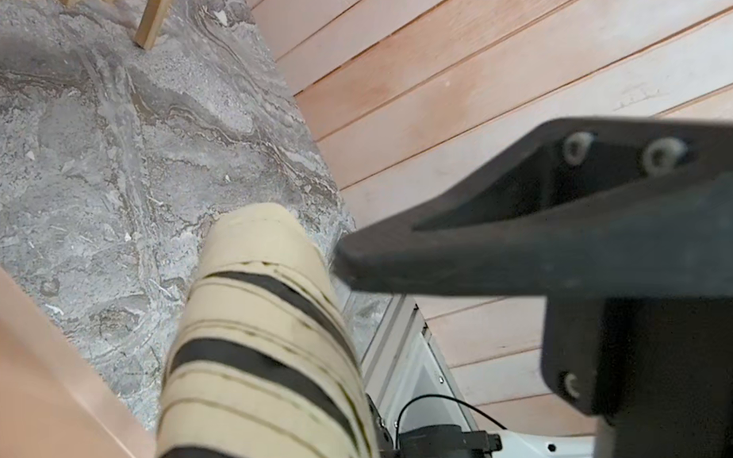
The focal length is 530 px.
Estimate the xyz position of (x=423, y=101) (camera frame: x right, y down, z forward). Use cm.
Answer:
(6.2, -14.6, 67.7)

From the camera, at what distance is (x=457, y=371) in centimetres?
81.5

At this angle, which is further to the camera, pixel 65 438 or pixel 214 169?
pixel 214 169

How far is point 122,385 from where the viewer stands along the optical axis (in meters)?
0.327

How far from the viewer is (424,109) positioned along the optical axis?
0.681m

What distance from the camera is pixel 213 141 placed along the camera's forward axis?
1.591 ft

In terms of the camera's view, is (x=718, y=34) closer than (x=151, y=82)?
No

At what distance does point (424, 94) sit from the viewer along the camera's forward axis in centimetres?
67.4

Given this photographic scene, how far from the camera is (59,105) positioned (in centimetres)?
34.4

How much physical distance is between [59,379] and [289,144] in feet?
1.532

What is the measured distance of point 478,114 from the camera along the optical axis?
67.0 centimetres

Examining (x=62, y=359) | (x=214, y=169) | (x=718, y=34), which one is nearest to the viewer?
(x=62, y=359)

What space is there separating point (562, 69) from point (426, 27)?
153 mm

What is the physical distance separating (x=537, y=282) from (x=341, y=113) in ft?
2.074

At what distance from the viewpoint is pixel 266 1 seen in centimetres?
66.8

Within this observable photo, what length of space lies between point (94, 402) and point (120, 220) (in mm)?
229

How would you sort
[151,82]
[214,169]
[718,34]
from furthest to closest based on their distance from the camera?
1. [718,34]
2. [214,169]
3. [151,82]

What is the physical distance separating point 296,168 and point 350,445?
0.534m

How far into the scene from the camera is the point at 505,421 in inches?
32.60

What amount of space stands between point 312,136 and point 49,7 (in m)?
0.394

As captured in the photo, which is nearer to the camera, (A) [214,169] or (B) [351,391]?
(B) [351,391]

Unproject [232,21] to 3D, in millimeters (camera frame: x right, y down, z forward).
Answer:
(-154, -218, 576)

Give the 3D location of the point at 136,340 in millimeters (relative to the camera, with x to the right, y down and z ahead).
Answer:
(-161, 73, 348)
